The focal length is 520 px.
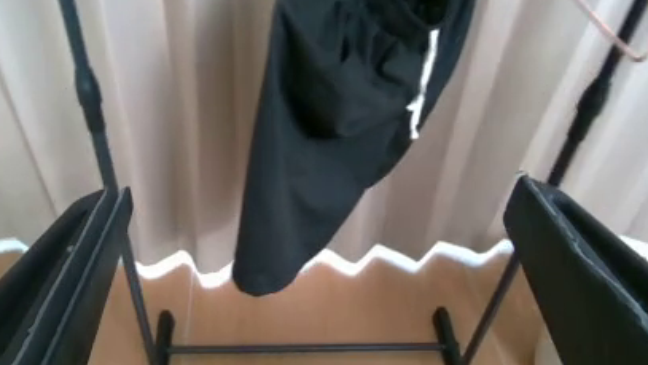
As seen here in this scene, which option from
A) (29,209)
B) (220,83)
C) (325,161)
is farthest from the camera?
(29,209)

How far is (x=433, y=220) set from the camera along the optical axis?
1540 mm

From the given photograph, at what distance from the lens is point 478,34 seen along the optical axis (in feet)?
3.87

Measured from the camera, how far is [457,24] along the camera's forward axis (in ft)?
2.71

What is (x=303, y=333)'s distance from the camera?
140.0 centimetres

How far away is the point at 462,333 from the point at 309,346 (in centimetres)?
43.2

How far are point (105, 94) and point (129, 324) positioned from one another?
2.051ft

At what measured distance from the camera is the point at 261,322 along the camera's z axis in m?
1.41

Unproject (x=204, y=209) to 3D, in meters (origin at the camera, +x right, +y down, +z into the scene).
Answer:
(-0.317, 0.072, 1.349)

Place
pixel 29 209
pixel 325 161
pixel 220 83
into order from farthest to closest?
1. pixel 29 209
2. pixel 220 83
3. pixel 325 161

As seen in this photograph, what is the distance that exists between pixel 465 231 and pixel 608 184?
40.7 cm

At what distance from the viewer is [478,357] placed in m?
1.40

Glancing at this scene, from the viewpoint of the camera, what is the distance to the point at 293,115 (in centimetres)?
60.3

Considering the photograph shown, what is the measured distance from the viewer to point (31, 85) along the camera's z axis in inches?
44.51

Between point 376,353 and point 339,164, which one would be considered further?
point 376,353

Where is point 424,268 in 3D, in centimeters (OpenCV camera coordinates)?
(30.5, 26.9, 163.3)

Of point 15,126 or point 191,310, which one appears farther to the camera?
point 191,310

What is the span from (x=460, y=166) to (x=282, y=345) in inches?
26.99

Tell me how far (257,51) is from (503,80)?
608mm

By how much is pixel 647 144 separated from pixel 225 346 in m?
1.23

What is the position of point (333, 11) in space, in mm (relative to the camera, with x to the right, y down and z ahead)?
(8, -178, 565)

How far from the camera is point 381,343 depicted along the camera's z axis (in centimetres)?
138.4

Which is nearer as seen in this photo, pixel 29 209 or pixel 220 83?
pixel 220 83
